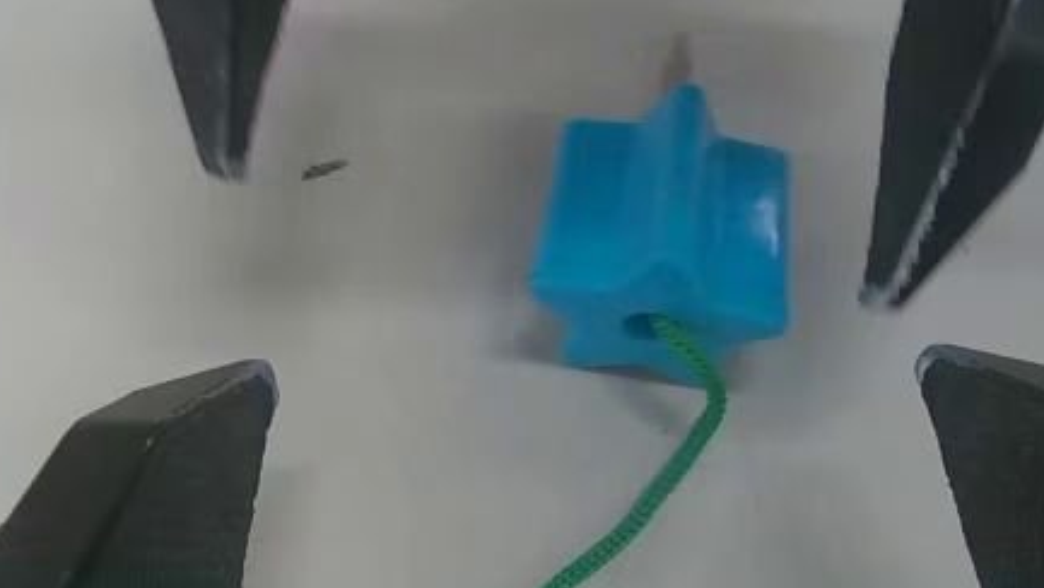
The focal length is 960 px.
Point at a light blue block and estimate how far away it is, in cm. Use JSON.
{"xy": [666, 218], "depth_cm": 11.4}
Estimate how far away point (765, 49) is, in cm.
16.5
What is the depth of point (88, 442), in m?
0.072
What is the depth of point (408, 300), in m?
0.137
